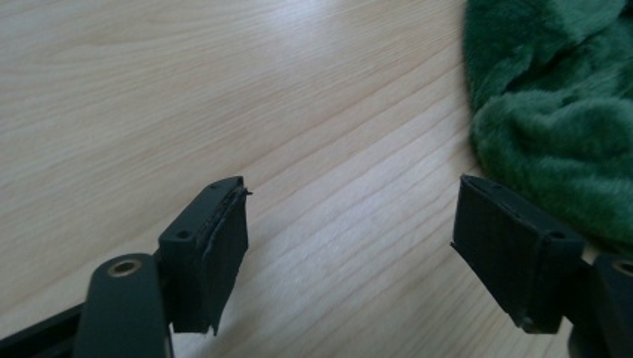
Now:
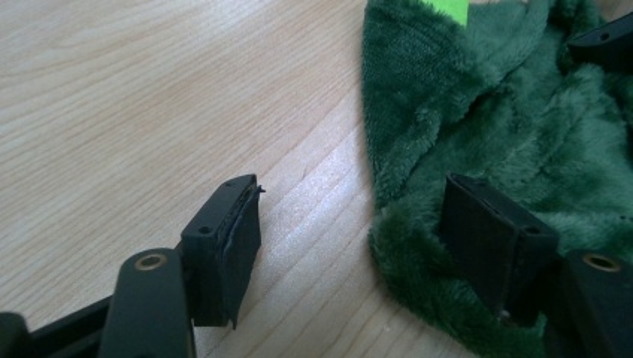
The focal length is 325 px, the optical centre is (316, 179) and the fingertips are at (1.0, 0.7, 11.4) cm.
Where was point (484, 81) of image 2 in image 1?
[569, 37]
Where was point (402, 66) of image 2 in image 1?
[499, 25]
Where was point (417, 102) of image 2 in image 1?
[511, 46]
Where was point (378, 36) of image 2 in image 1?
[481, 4]
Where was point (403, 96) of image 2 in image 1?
[499, 45]
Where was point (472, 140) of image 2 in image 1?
[553, 84]
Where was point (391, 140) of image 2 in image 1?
[492, 66]
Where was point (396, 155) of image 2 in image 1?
[496, 71]
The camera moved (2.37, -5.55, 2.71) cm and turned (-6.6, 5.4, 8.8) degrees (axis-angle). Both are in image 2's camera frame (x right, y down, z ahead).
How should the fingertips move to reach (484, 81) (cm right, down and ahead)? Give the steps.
Match in image 1: (569, 37)
Lens distortion: small
With the camera's turn undone = (569, 37) rotated by (6.6, -5.4, -8.8) degrees = (510, -35)
Parallax in y = -35 − 81 = -116 px
Pixels from centre = -35 − 179 = -214 px
Depth = (focal length × move down − pixels from centre × move ahead) / parallax = (325 × (-5.55) − (-214) × 2.71) / (-116) = (-1803.75 − (-579.94)) / (-116) = -1223.81 / (-116) = 10.6 cm
Right of the camera = (x − centre x) × depth / focal length = (484 − 316) × 10.6 / 325 = 5.5 cm
Down from the camera = (y − centre y) × depth / focal length = (81 − 179) × 10.6 / 325 = -3.2 cm
From the fingertips = (right, down, depth) − fingertips = (5.5, -3.2, 10.6) − (1.0, 0.7, 11.4) = (4.5, -3.9, -0.8) cm
If I closed now, would that point be between the fingertips? no
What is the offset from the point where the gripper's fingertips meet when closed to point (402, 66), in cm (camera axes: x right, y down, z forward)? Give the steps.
Match in image 1: (499, 25)
Lens distortion: small
With the camera's turn undone = (499, 25) rotated by (6.6, -5.4, -8.8) degrees = (443, -40)
Parallax in y = -40 − 66 = -106 px
Pixels from centre = -40 − 179 = -219 px
Depth = (focal length × move down − pixels from centre × move ahead) / parallax = (325 × (-5.55) − (-219) × 2.71) / (-106) = (-1803.75 − (-593.49)) / (-106) = -1210.26 / (-106) = 11.4 cm
Right of the camera = (x − centre x) × depth / focal length = (402 − 316) × 11.4 / 325 = 3.0 cm
Down from the camera = (y − centre y) × depth / focal length = (66 − 179) × 11.4 / 325 = -4.0 cm
From the fingertips = (right, down, depth) − fingertips = (3.0, -4.0, 11.4) − (1.0, 0.7, 11.4) = (2.0, -4.7, 0.0) cm
If I closed now, would that point be between the fingertips? no
